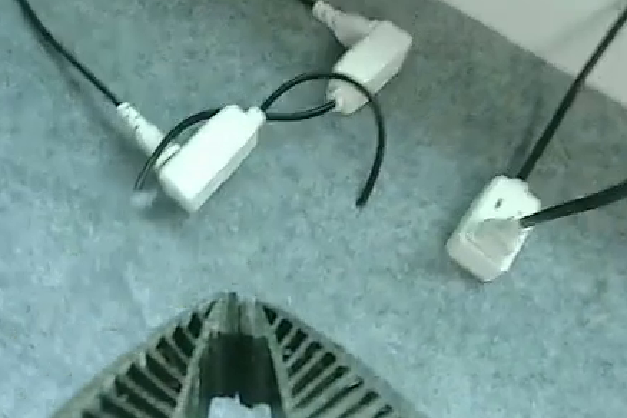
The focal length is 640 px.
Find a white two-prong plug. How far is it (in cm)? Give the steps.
Pixel: (485, 242)
Endpoints: (468, 270), (525, 182)
Size in the image = sqrt((525 - 468)**2 + (270 - 182)**2) = 105 px
Actual size ~ 5.6 cm
Distance = focal length * actual size / size in the image = 640 * 5.6 / 105 = 34.1 cm
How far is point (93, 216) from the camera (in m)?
0.311
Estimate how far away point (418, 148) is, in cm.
36.7
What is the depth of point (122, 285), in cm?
29.9
